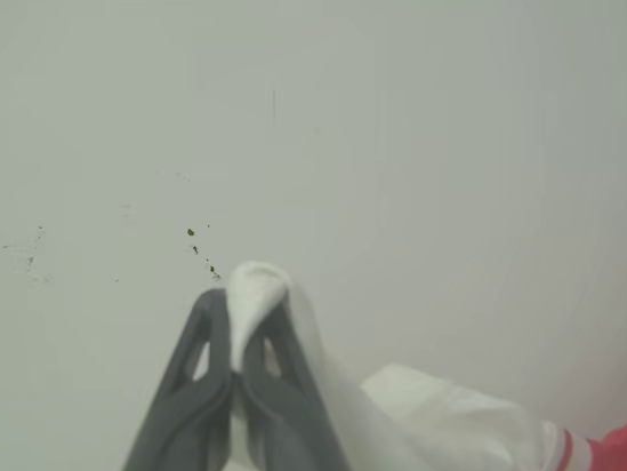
Q1. distance from camera to pixel (355, 304)? Answer in a sentence.
A1. Pixel (355, 304) is at a depth of 0.424 meters.

Q2. distance from camera to pixel (144, 280)? Answer in a sentence.
A2. Pixel (144, 280) is at a depth of 0.369 meters.

Q3. distance from camera to pixel (608, 14)? Answer in a sentence.
A3. Pixel (608, 14) is at a depth of 0.451 meters.

Q4. distance from camera to pixel (53, 111)? Answer in a sentence.
A4. Pixel (53, 111) is at a depth of 0.356 meters.

Q5. distance from camera to pixel (278, 18)? Answer in a sentence.
A5. Pixel (278, 18) is at a depth of 0.398 meters.

Q6. distance from camera to pixel (392, 52)? Answer in a sentence.
A6. Pixel (392, 52) is at a depth of 0.418 meters.

Q7. In three-dimensional space, how far apart are pixel (355, 304) and pixel (53, 111)? Answer in a sentence.
A7. The Euclidean distance from pixel (355, 304) to pixel (53, 111) measures 0.251 meters.

